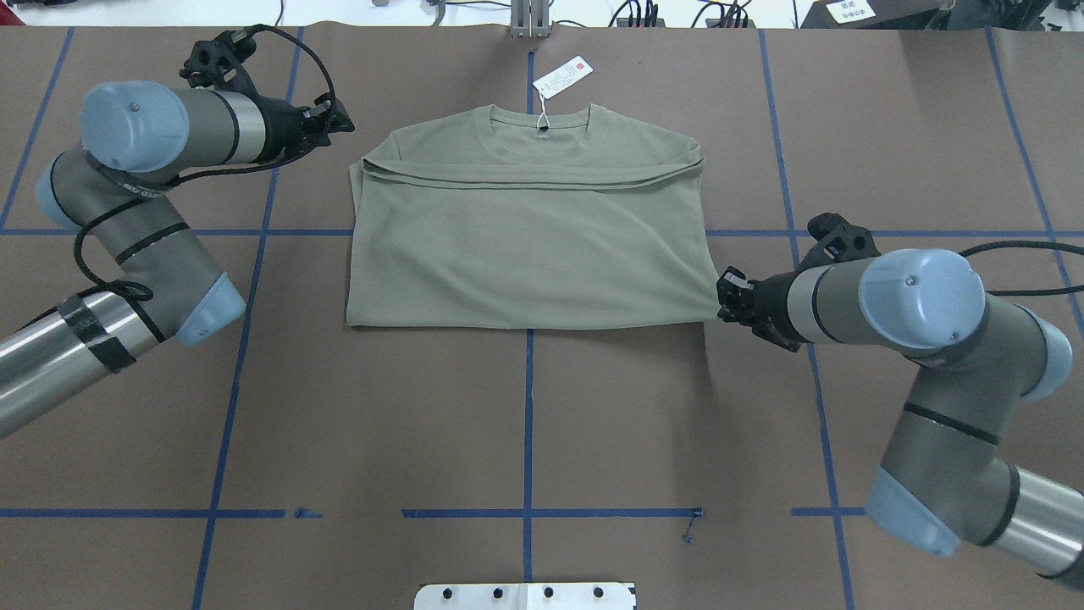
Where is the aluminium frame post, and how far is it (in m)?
(529, 19), 0.992 m
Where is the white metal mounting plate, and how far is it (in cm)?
(574, 596), 70.9 cm
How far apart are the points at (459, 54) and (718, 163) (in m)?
0.478
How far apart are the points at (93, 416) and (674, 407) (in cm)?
78.3
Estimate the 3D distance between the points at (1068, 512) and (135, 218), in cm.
85.0
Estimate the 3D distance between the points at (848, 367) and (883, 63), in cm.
56.4
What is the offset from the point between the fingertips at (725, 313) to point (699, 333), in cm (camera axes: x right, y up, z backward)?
-1.5, -3.0, -7.2
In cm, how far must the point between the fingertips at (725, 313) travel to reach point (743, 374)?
10.7
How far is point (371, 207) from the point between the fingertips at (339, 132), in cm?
11.6
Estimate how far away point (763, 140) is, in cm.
97.0
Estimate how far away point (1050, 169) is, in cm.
94.1
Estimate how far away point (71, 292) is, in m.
0.857
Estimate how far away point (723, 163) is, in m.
0.942
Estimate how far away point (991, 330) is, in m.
0.479
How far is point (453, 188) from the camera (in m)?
0.915
